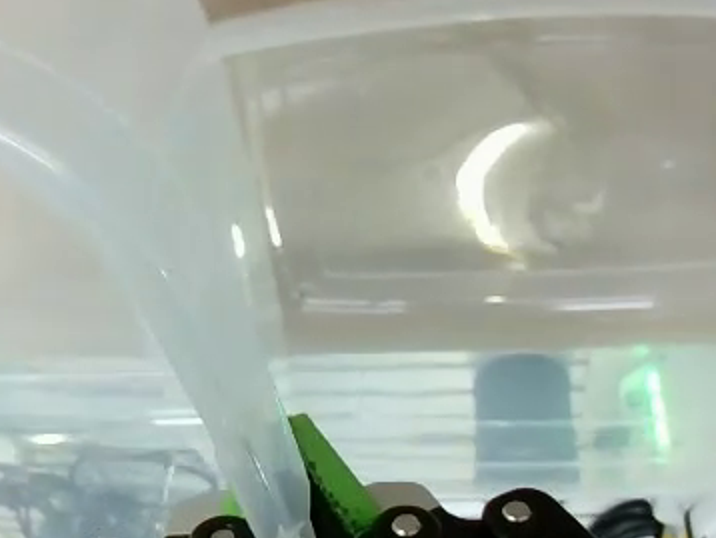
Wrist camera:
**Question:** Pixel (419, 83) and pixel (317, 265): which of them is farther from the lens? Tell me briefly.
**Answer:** Pixel (317, 265).

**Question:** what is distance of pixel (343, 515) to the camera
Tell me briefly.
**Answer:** Around 11.5 cm.

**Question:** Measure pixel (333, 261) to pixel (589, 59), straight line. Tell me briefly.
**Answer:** Estimated: 15.6 cm.

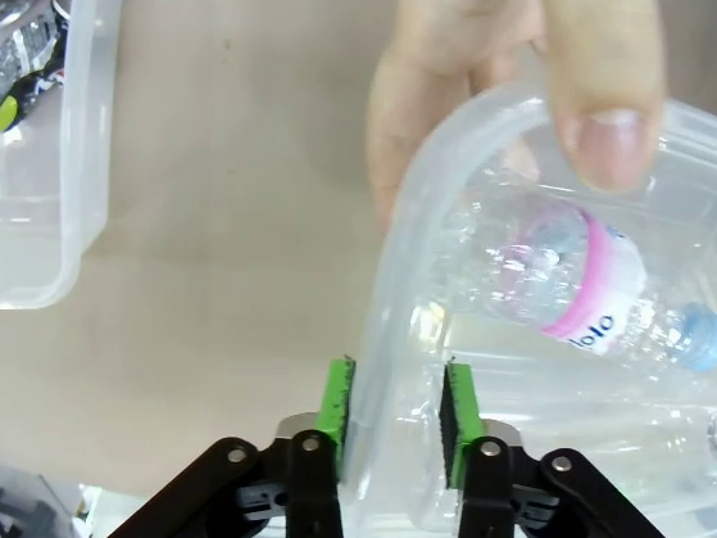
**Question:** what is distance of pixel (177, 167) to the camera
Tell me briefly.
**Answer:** Around 31.6 cm.

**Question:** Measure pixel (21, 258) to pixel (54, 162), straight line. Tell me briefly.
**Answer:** Estimated: 9.2 cm.

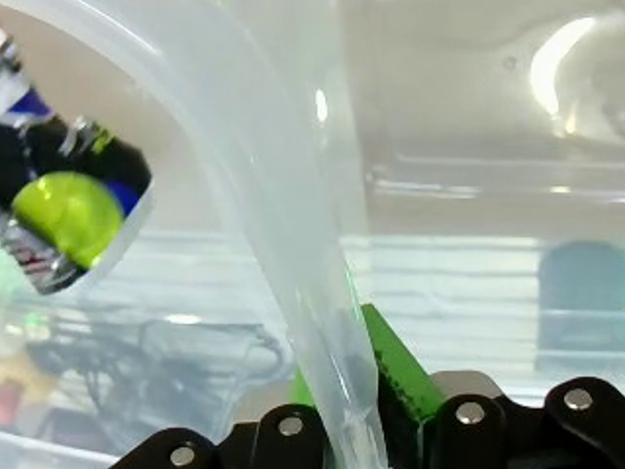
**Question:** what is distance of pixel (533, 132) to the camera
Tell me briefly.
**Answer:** Around 32.8 cm.

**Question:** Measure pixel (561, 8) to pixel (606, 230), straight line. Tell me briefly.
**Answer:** Estimated: 13.1 cm.

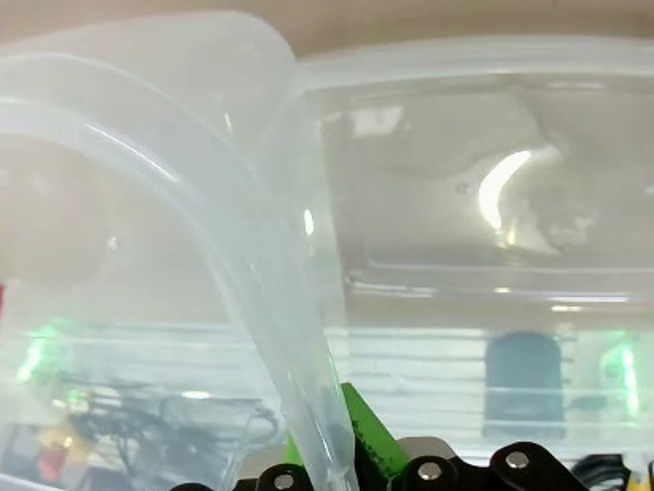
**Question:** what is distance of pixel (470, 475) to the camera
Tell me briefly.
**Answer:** Around 10.6 cm.

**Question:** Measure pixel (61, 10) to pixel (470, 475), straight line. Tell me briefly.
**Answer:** Estimated: 32.5 cm.

